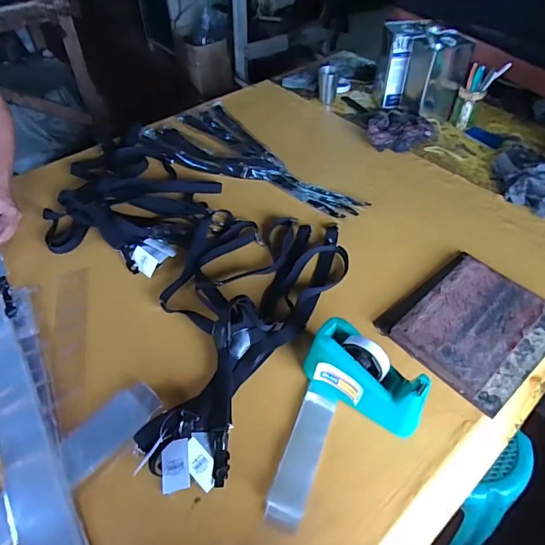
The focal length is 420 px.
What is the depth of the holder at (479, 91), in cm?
125.4
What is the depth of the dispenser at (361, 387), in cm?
68.2
